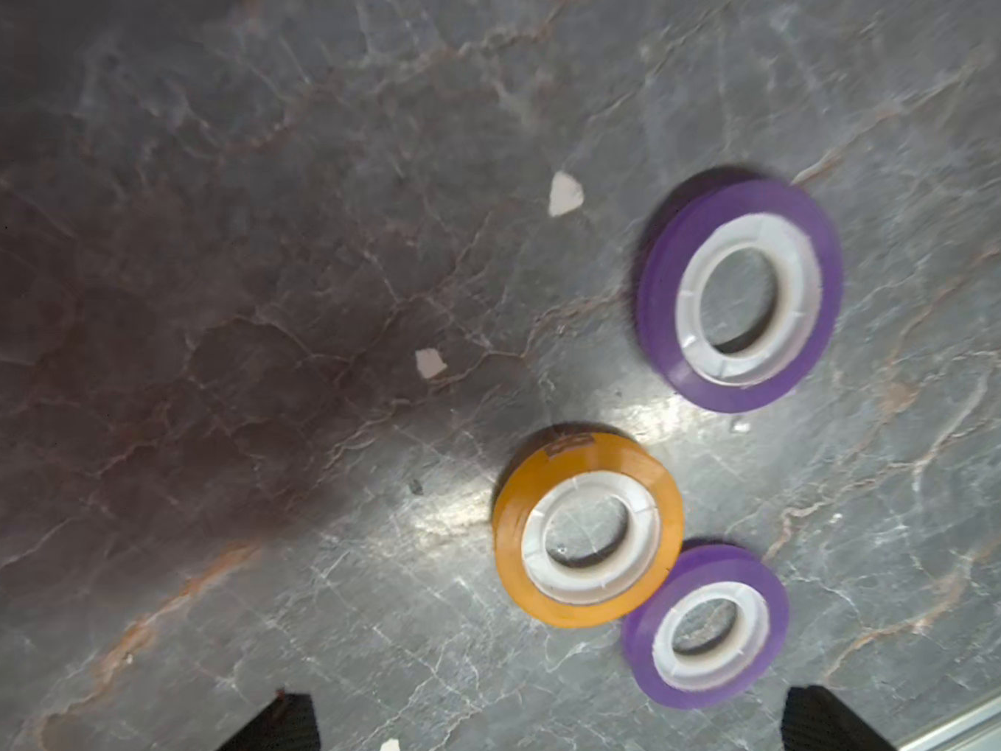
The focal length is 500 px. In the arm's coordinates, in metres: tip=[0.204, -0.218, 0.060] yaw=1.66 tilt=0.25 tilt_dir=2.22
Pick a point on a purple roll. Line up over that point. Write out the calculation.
Purple roll: pixel (716, 573)
Going straight down, the gripper lands at: (516, 574)
Error right in the picture ≈ 0.061 m
Error up in the picture ≈ -0.007 m
Picture right, in the arm's axes = (cos(yaw), sin(yaw)) = (cos(1.66), sin(1.66)) = (-0.089, 0.996)
Picture up, in the arm's axes = (-sin(yaw), cos(yaw)) = (-0.996, -0.089)
Move = error right * picture right + error up * picture up = 0.061 * (-0.089, 0.996) + (-0.007) * (-0.996, -0.089) = (0.002, 0.061) m
Target = tip + move = (0.204, -0.218) + (0.002, 0.061) = (0.206, -0.157) m
Distance to move = sqrt(0.002^2 + 0.061^2) = 0.061 m
Already lined up (within 0.02 m)? 0.061 >= 0.02, so no
